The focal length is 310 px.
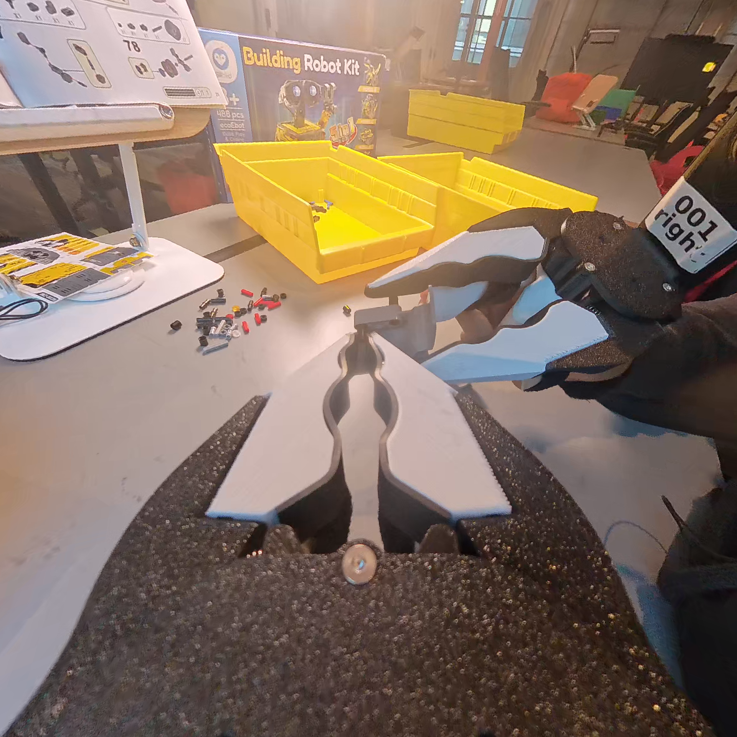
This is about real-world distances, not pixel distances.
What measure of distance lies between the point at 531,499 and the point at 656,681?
0.094 ft

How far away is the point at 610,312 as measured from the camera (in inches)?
6.07

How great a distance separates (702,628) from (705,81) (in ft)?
19.398

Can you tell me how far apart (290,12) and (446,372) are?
26.71 inches

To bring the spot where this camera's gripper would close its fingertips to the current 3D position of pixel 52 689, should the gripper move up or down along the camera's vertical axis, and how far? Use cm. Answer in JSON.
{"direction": "down", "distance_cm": 5.8}

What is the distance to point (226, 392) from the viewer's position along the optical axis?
0.272m

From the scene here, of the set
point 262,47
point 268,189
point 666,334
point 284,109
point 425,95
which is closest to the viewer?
point 666,334

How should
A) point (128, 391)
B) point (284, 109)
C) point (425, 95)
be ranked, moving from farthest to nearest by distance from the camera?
point (425, 95) → point (284, 109) → point (128, 391)

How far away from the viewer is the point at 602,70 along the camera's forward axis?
3.670 metres

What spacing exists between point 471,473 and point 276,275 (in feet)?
1.330

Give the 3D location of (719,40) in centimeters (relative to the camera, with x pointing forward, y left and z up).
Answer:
(369.9, -420.4, 392.8)

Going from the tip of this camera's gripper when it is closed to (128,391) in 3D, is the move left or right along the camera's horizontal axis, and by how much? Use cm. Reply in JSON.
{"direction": "left", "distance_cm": 20.4}

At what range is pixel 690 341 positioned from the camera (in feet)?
0.688

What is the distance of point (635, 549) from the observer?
21.2 cm

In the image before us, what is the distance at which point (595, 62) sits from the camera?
353.7cm

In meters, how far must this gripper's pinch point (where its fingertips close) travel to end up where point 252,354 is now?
0.195

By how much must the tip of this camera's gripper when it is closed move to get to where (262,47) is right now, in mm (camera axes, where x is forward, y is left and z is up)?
(311, 159, 468)

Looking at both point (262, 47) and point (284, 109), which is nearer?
point (262, 47)

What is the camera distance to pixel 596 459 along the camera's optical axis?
0.262m

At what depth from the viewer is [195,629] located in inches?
1.75

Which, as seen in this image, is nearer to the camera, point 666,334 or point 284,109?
point 666,334

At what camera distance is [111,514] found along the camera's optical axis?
0.196 m

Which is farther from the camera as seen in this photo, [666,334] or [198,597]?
[666,334]

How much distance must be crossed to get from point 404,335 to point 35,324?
1.231 feet

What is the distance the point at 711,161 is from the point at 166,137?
424 mm

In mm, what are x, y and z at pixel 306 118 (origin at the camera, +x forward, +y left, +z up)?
(551, 110, 445)

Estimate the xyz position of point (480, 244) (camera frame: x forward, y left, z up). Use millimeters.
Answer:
(159, -58, 64)
